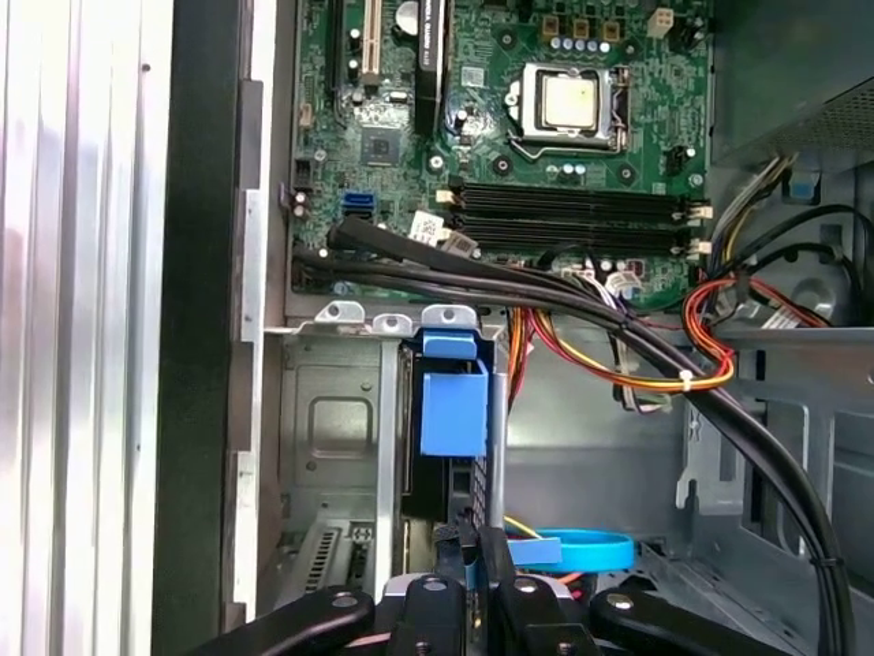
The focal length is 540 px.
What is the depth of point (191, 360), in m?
0.148
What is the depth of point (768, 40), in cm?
28.5
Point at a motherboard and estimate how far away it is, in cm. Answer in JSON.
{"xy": [496, 130], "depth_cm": 31.5}
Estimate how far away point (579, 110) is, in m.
0.314
